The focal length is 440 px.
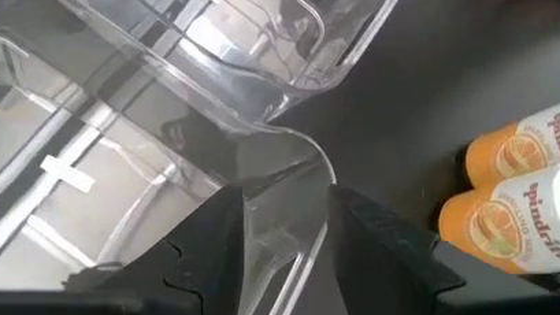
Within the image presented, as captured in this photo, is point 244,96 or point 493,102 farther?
point 493,102

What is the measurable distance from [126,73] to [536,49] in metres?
0.42

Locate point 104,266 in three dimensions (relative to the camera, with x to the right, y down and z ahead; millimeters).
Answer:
(-105, 65, 262)

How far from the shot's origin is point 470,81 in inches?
16.78

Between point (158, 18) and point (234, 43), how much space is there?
61 mm

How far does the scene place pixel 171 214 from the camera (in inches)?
11.21

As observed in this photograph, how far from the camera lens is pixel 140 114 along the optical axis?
0.967ft

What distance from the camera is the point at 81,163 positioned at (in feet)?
0.89

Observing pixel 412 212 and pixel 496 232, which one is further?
pixel 412 212

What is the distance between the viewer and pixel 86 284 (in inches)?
10.07

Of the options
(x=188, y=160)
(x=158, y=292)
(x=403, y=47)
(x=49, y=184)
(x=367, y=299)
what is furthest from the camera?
(x=403, y=47)

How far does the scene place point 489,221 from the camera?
1.043 feet

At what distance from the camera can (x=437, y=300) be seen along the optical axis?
59 mm

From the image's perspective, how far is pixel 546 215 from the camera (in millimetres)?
280

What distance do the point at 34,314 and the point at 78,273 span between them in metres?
0.25

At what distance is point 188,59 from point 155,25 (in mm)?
35

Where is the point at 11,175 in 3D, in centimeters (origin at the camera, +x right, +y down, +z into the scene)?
(-16.2, 1.1, 25.5)

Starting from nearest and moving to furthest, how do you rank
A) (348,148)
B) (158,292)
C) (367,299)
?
1. (158,292)
2. (367,299)
3. (348,148)

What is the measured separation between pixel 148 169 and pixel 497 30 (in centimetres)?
38.5

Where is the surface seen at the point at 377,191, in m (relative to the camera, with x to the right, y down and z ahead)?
(0.074, 0.025, 0.352)

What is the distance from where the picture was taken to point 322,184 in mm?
225

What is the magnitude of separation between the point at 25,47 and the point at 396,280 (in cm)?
29.3

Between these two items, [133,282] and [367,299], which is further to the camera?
[367,299]
